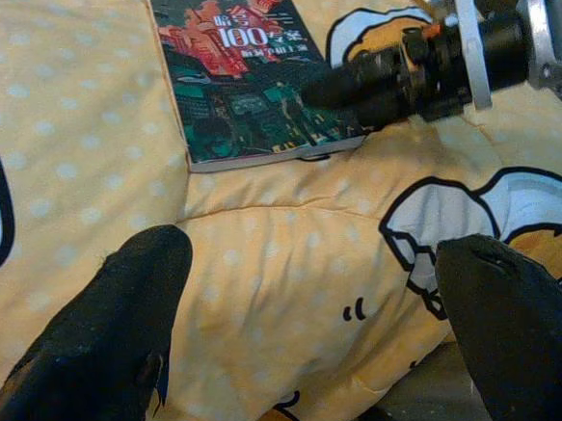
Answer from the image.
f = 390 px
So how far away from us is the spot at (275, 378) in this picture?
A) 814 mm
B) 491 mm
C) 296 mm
C
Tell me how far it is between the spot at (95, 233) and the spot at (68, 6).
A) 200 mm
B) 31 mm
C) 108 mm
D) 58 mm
A
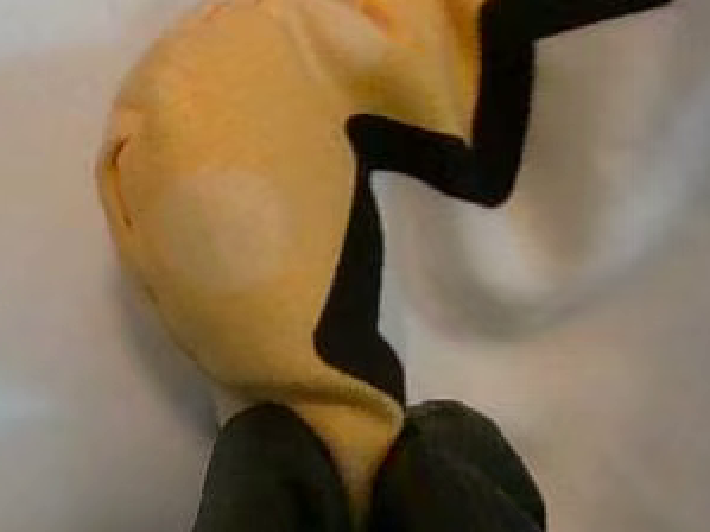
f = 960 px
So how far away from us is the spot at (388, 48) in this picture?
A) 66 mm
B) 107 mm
B
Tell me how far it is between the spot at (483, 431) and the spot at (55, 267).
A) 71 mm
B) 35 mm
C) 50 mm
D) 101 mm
C
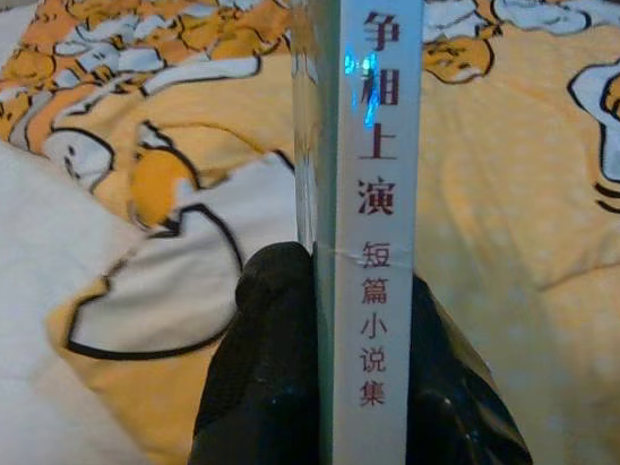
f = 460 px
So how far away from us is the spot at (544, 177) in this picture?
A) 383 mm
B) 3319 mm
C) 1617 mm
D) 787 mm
A
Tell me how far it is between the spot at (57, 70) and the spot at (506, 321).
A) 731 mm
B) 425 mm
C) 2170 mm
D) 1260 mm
A
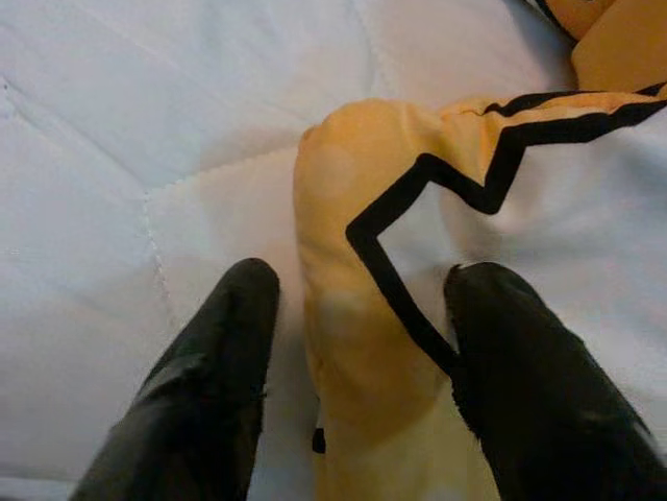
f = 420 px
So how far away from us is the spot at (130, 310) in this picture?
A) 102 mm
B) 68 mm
A
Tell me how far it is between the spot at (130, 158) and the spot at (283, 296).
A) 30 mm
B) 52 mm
B
